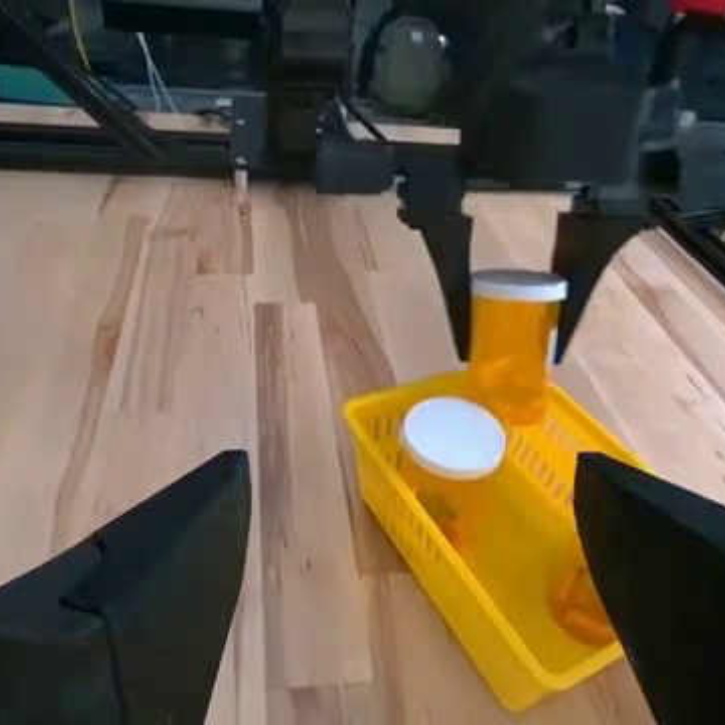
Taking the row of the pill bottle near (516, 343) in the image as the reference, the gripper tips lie below it.
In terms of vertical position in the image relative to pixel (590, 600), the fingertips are further up.
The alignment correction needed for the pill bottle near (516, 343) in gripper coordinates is 59 millimeters right and 38 millimeters down.
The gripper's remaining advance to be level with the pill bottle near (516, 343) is 183 millimeters.
